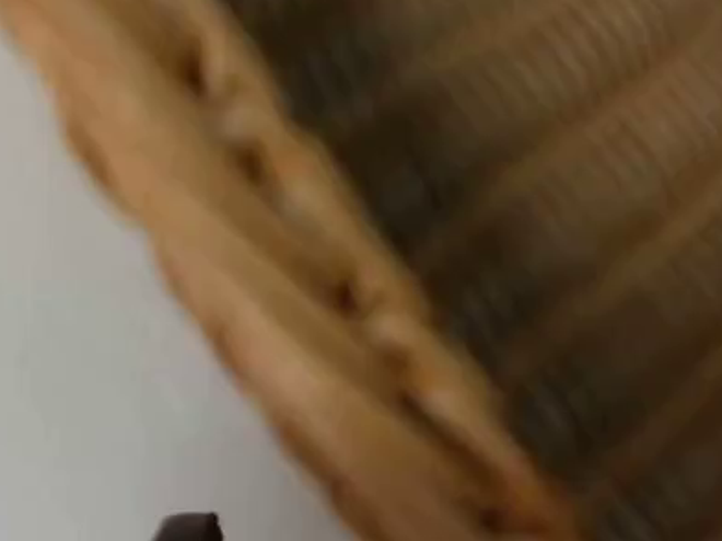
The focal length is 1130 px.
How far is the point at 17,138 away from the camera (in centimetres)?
16.7

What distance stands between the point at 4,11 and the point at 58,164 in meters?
0.02

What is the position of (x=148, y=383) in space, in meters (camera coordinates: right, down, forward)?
(-0.032, 0.017, 0.168)

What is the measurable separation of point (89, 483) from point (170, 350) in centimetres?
2.4

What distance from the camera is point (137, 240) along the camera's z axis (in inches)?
6.82

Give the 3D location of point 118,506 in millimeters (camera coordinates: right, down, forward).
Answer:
(-35, 34, 161)

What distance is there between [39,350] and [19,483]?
0.02 meters

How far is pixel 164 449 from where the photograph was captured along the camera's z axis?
167mm

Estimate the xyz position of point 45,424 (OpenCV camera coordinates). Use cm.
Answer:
(-4.5, 2.2, 15.8)

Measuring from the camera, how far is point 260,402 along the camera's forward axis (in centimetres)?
17.5

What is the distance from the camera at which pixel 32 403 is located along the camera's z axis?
158 mm

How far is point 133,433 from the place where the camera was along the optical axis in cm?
16.5

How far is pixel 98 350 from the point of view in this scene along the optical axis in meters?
0.17

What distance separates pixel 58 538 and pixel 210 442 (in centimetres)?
2.7

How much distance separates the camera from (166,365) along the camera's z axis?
0.17 metres

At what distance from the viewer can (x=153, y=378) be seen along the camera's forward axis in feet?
0.55

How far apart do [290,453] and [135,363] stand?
2.9cm
